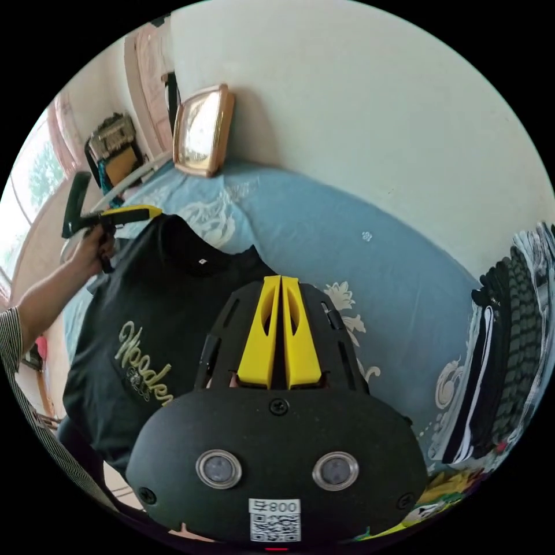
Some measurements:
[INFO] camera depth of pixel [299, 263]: 34.6 cm
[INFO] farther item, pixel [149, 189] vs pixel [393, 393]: pixel [149, 189]
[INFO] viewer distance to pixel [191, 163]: 62.0 cm
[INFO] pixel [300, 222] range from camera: 40.4 cm
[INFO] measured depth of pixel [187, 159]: 62.7 cm
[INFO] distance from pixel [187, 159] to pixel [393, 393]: 117.9 cm
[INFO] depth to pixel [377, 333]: 26.8 cm
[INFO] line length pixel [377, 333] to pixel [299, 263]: 21.5 cm
